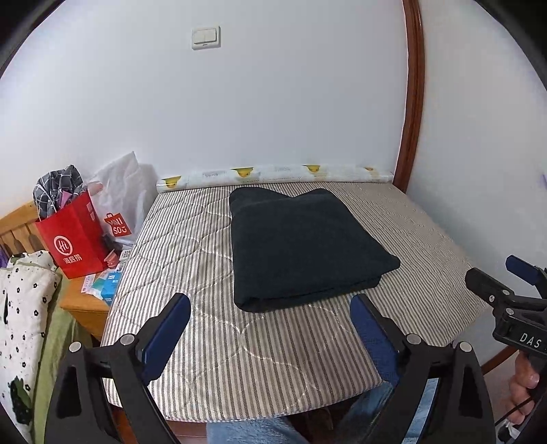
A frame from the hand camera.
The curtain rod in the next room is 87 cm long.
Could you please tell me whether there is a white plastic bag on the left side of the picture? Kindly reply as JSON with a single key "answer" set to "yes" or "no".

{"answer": "yes"}

Estimate how far from the lens the surface at [296, 111] is. Give it in millimeters.

It's about 608 millimeters away.

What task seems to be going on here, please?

Someone seems to be folding a dark garment on a striped surface using black grippers.

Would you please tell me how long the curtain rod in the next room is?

The curtain rod in the next room is 87 cm long.

Would you say the surface at [105, 130] is behind the surface at [116, 246], depth-wise, from the camera's view? Answer yes or no.

No

Determine whether the white bag at [120, 198] or the surface at [342, 178] is closer to the camera.

Pretty sure it's the white bag at [120, 198].

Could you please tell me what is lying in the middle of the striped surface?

It is a dark, folded piece of clothing or cloth.

